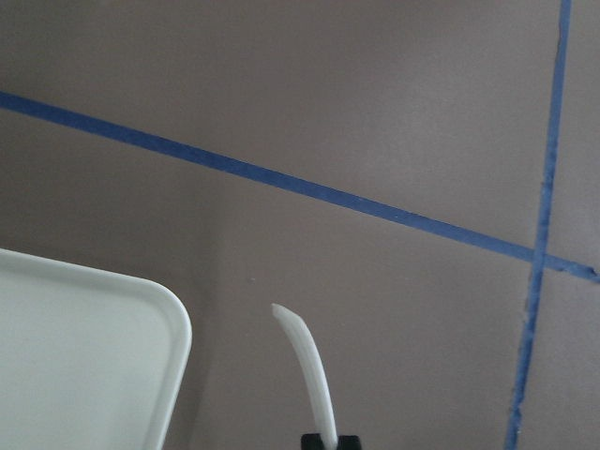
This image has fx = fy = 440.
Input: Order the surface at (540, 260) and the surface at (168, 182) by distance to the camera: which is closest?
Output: the surface at (168, 182)
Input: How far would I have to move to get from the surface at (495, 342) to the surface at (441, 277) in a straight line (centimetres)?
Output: approximately 5.8 centimeters
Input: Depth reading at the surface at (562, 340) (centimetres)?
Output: approximately 30.9 centimeters
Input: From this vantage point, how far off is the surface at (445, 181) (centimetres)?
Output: approximately 30.9 centimeters
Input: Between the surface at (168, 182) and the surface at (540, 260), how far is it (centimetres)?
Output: approximately 26.4 centimeters
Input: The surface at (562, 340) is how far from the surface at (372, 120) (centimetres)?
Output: approximately 20.7 centimeters
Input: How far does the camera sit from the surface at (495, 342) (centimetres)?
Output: approximately 29.8 centimeters
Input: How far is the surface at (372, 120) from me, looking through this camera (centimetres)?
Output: approximately 30.4 centimeters
